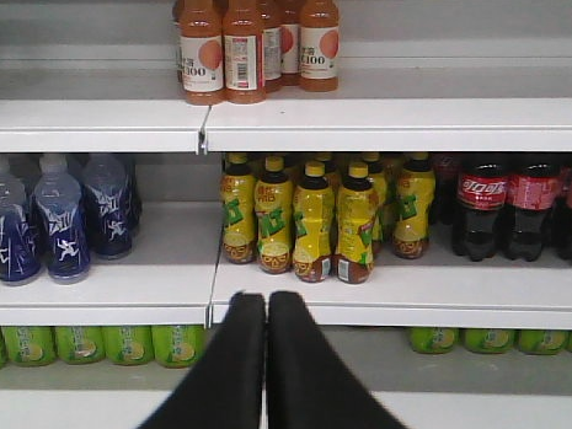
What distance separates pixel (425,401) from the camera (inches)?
44.6 inches
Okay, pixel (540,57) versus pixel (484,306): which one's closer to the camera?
pixel (484,306)
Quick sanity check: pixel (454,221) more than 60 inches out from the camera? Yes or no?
no
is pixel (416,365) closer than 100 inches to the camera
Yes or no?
yes
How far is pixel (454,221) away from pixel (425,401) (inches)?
13.0 inches
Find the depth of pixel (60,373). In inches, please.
46.8 inches
